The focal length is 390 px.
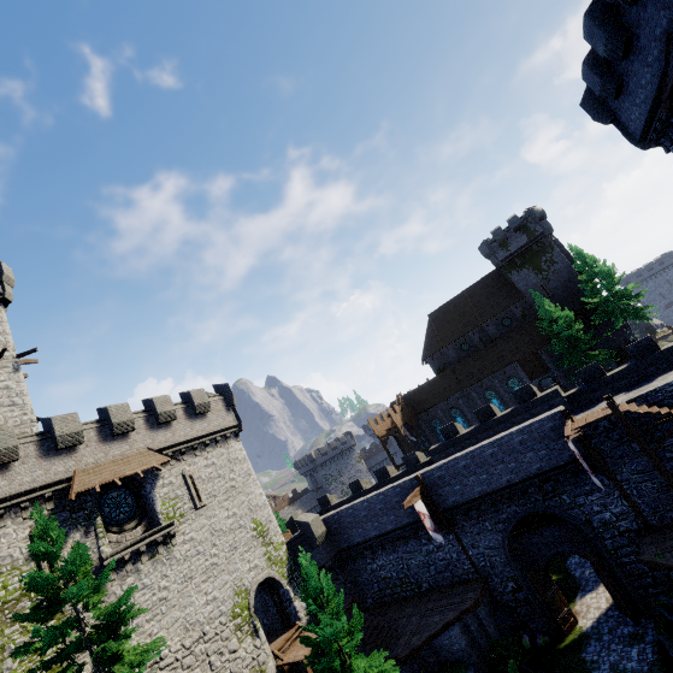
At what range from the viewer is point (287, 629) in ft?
84.0

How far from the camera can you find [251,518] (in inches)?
1068

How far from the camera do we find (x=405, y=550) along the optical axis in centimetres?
2751

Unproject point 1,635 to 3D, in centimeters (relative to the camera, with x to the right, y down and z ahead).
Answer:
(-1382, 1231, 1557)

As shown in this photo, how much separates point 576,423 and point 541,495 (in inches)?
199

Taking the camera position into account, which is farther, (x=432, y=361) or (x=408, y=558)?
(x=432, y=361)

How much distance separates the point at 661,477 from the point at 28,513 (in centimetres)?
3014

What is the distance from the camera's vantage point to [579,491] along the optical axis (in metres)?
22.0

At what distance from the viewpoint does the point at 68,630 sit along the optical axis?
13963 millimetres

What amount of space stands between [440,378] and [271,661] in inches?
1447

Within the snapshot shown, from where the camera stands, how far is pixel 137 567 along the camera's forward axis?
20.4m

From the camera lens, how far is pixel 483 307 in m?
51.2

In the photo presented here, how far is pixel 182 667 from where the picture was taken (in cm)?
1914

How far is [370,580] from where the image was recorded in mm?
29052

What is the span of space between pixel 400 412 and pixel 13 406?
38.4 metres

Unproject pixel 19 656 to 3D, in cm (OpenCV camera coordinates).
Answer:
(-1143, 1154, 1364)

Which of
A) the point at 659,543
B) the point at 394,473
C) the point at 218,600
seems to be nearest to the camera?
the point at 659,543

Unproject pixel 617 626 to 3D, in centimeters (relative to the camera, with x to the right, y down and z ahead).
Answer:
(1490, 1545, 2133)

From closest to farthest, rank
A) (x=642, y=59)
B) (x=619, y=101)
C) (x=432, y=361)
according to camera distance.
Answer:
1. (x=642, y=59)
2. (x=619, y=101)
3. (x=432, y=361)

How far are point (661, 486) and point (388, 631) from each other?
1749cm

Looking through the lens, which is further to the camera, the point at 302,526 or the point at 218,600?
the point at 302,526

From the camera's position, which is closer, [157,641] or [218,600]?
[157,641]

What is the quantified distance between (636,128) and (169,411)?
2985 centimetres
